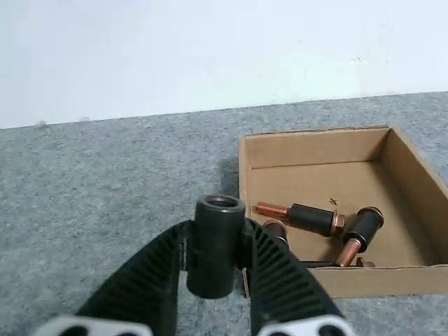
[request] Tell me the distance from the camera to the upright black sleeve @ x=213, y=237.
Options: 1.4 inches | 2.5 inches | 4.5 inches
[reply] 4.5 inches
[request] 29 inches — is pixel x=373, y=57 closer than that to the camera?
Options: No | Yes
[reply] Yes
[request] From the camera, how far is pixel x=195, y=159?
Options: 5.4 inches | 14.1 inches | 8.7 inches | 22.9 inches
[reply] 14.1 inches
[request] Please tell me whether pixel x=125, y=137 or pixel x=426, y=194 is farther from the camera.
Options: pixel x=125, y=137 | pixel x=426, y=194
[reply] pixel x=125, y=137
